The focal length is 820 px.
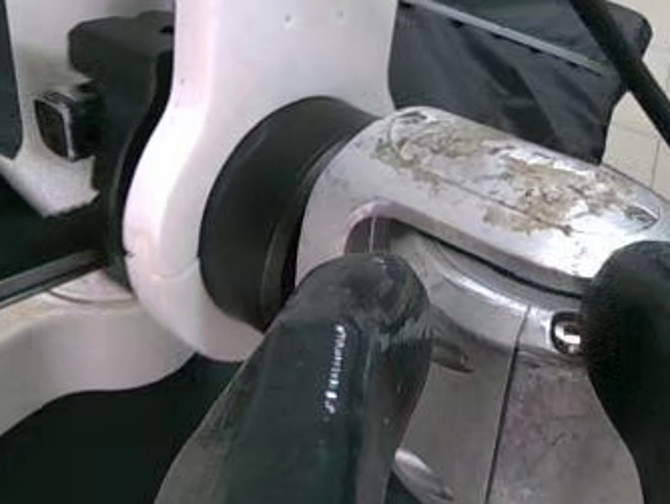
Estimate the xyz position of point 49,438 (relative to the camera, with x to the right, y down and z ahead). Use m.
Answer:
(-0.076, 0.050, 0.235)

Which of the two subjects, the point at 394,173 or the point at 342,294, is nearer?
the point at 342,294

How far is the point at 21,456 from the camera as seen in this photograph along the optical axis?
230 millimetres

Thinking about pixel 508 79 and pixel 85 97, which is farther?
pixel 508 79

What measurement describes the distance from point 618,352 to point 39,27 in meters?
0.14

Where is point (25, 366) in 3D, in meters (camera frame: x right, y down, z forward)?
(-0.079, 0.029, 0.224)

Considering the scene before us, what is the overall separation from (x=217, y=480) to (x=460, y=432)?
62mm

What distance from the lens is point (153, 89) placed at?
15.1 centimetres

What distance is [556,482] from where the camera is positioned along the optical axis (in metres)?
0.11

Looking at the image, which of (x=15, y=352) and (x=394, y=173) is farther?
(x=15, y=352)

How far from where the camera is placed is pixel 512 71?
44.0cm

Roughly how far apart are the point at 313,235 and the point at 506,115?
0.29m

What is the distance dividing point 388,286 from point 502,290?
0.02m

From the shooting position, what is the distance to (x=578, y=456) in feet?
0.36

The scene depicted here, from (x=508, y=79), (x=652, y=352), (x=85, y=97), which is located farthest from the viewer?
(x=508, y=79)

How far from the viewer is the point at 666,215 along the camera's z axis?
0.382 feet

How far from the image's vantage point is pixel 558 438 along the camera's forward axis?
109 millimetres

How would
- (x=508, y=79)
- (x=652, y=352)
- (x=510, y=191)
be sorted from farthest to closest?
(x=508, y=79), (x=510, y=191), (x=652, y=352)

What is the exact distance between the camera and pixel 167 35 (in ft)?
0.52

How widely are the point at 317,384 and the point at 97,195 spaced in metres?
0.11

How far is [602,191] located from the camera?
0.12m

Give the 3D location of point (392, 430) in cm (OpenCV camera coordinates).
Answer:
(0.6, 1.7, 8.1)

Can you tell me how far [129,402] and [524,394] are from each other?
0.16m
